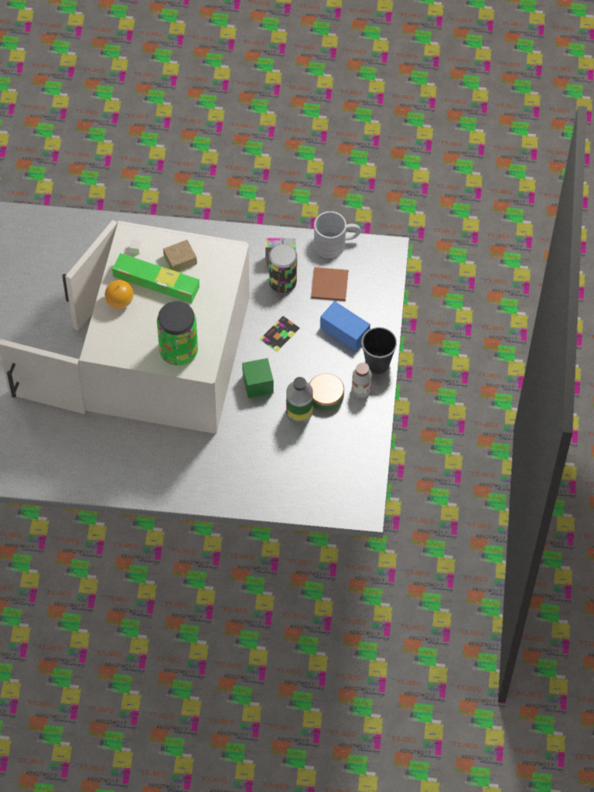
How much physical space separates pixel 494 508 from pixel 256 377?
1173 millimetres

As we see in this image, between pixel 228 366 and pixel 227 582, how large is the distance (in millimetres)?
992

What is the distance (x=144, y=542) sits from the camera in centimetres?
593.8

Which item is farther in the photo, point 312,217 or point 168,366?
point 312,217

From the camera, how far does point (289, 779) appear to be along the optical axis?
18.429 ft

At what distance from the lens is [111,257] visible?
502.4cm

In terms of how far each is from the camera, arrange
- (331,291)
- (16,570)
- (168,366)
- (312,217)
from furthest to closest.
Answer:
(312,217), (16,570), (331,291), (168,366)

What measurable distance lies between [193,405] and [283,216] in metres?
1.593

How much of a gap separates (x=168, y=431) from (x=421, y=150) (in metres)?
1.836

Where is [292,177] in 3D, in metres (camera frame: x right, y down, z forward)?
(-0.013, -0.644, 6.524)

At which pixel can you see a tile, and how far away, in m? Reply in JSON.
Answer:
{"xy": [329, 284], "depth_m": 5.258}

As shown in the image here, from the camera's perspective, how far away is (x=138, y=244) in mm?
5015

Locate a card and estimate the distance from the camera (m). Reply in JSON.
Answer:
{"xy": [279, 333], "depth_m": 5.199}

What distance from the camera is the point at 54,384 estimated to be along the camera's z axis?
5002mm

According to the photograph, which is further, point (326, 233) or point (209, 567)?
point (209, 567)

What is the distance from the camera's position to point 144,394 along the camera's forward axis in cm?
496.8

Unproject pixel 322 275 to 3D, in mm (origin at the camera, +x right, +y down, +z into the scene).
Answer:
(62, -286, 5270)

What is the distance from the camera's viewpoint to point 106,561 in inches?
232.63

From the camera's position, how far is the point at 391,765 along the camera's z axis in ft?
18.497
